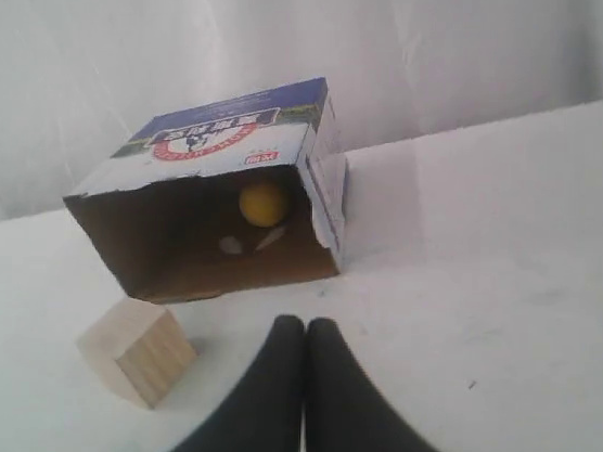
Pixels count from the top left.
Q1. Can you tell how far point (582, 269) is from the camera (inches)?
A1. roughly 17.4 inches

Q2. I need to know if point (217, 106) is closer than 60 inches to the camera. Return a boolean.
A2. true

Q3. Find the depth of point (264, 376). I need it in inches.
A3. roughly 3.5 inches

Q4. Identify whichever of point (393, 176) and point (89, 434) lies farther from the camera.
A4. point (393, 176)

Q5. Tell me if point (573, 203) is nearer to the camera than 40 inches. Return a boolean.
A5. true

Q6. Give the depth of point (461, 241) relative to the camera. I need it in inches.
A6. roughly 20.6 inches

